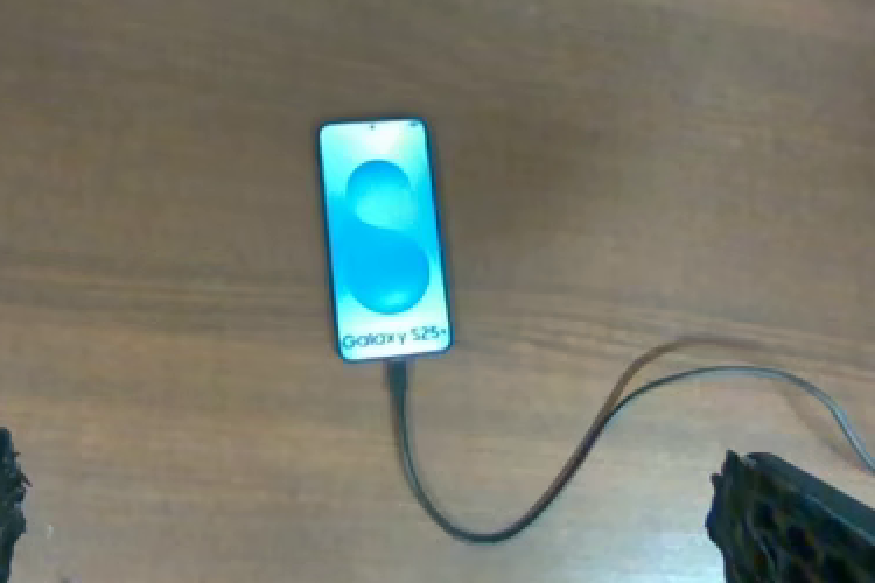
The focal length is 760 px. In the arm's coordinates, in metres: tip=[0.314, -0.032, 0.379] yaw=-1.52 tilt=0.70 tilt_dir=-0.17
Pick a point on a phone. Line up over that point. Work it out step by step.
Phone: pixel (388, 278)
Going straight down, the gripper lands at: (265, 410)
Error right in the picture: about 0.075 m
Error up in the picture: about 0.084 m
Picture right, in the arm's axes = (cos(yaw), sin(yaw)) = (cos(-1.52), sin(-1.52)) = (0.051, -0.999)
Picture up, in the arm's axes = (-sin(yaw), cos(yaw)) = (0.999, 0.051)
Move = error right * picture right + error up * picture up = 0.075 * (0.051, -0.999) + 0.084 * (0.999, 0.051) = (0.088, -0.071) m
Goal = tip + move = (0.314, -0.032) + (0.088, -0.071) = (0.402, -0.103) m
Length of the move = sqrt(0.088^2 + (-0.071)^2) = 0.113 m
Lined up to begin with (within 0.02 m)? 0.113 >= 0.02, so no
